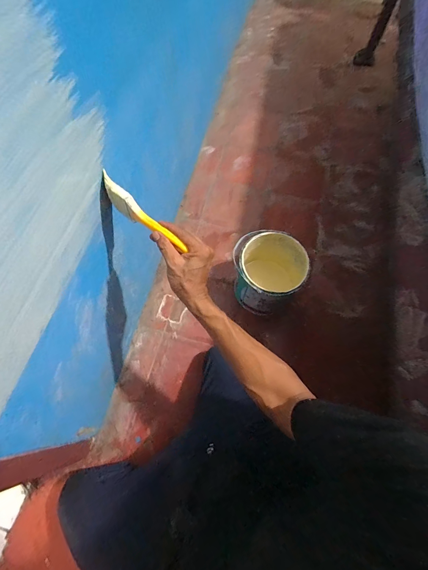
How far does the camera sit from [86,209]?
48.4cm

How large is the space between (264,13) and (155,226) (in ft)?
5.234

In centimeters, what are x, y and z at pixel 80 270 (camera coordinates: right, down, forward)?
(-23.1, -2.4, 50.9)

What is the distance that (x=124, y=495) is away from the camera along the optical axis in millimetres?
551

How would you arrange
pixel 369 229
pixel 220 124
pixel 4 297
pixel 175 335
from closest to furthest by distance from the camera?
pixel 4 297
pixel 175 335
pixel 369 229
pixel 220 124

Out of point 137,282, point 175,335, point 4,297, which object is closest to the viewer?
point 4,297

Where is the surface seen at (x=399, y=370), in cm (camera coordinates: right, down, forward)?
(29.3, 13.6, 46.8)

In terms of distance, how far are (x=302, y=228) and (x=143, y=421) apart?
767mm

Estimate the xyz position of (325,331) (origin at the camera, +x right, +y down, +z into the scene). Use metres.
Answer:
(0.342, 0.144, 0.910)

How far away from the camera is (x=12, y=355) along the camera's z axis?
1.290 ft

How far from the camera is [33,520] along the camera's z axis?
0.693 meters

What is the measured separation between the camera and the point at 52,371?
49.5cm

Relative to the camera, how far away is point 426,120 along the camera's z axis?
0.509m

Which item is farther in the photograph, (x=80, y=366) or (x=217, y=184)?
(x=217, y=184)

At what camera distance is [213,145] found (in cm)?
114.4

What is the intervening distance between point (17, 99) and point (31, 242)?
0.160 m

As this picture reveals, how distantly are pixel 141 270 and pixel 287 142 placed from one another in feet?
2.637

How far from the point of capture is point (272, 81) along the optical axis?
1361 millimetres

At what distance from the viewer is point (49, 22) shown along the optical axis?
12.77 inches

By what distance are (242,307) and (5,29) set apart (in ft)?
2.504

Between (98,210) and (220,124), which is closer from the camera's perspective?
(98,210)

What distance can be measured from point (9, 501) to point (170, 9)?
4.109ft

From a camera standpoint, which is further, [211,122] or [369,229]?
[211,122]
